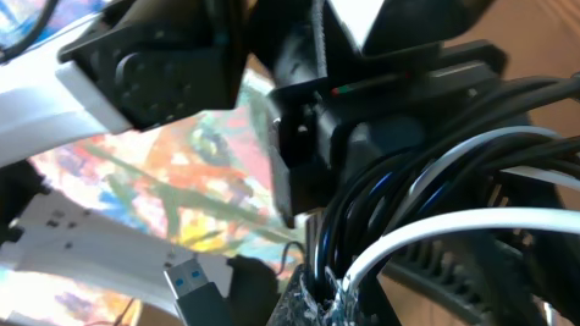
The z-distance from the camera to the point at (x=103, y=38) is 0.19 metres.
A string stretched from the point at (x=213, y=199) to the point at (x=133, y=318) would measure 0.63 metres.
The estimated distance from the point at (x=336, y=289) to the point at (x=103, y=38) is 0.17 metres.
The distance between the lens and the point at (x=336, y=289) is 0.08 metres.
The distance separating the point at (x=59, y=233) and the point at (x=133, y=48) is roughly 0.24 metres.
